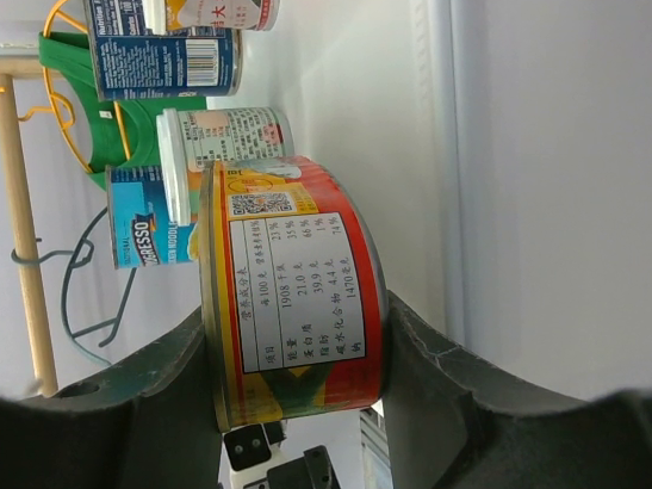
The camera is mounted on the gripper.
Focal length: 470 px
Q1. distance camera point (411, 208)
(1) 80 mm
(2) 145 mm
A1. 2

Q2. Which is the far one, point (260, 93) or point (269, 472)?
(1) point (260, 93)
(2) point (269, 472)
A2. 2

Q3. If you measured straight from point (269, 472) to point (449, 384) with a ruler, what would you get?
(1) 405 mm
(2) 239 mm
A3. 1

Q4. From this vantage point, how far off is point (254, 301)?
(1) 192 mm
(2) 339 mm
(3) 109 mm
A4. 3

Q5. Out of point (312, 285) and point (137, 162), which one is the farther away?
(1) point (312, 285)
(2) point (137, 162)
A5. 2

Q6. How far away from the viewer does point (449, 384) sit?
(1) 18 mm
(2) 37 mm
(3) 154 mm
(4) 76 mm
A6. 4

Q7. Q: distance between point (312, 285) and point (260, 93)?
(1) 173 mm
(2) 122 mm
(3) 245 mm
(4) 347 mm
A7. 3

